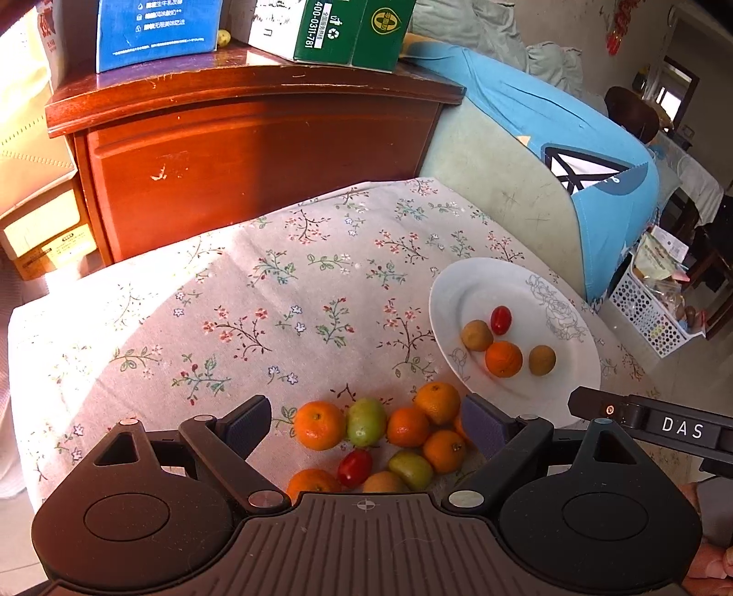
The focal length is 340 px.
the spot at pixel <583, 341> camera depth = 32.6 centimetres
depth order the spot at pixel <590, 471> vs the spot at pixel <500, 261> - farther = the spot at pixel <500, 261>
the spot at pixel <648, 331> distance from viewpoint = 97.1 centimetres
extra depth of the spot at pixel <342, 258> over the spot at pixel <187, 290> = 7.3 centimetres
measured depth of the spot at pixel <631, 166> = 27.8 centimetres
dist the spot at pixel <500, 261> to the spot at pixel <631, 166> = 20.9 centimetres
